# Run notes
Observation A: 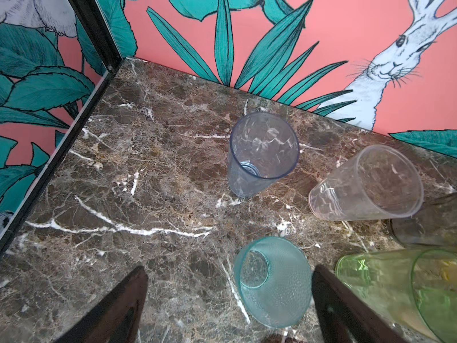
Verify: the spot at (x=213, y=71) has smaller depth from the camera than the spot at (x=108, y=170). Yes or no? No.
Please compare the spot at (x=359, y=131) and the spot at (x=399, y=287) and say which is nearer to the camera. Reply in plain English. That would be the spot at (x=399, y=287).
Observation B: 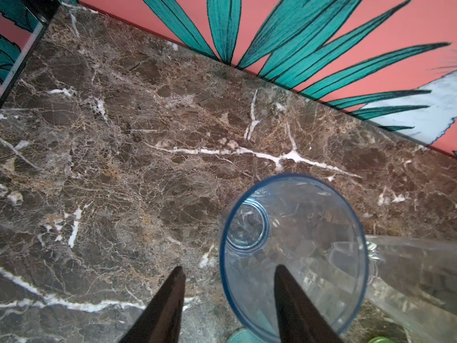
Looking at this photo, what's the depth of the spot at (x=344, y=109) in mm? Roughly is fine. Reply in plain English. The spot at (x=344, y=109) sits about 296 mm away.
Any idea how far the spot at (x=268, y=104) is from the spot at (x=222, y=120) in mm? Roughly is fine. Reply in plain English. It comes to 69 mm.
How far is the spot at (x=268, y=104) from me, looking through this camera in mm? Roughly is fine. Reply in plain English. Somewhere near 266 mm.
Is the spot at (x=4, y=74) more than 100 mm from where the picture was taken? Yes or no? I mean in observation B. Yes.
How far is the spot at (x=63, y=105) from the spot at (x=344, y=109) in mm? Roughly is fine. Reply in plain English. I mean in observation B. It comes to 387 mm.
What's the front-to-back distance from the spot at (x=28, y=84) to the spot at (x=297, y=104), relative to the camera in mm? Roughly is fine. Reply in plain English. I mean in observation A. The gap is 131 mm.
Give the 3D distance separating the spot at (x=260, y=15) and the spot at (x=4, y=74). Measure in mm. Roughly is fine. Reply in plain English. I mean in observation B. Just about 361 mm.
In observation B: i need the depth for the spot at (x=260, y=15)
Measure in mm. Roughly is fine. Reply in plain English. 202 mm from the camera.
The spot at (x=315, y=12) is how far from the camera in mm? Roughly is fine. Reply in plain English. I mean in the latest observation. 184 mm from the camera.
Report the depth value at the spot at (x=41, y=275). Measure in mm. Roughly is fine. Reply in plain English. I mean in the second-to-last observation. I'd estimate 278 mm.
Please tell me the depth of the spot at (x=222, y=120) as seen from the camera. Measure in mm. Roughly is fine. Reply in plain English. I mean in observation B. I'd say 255 mm.
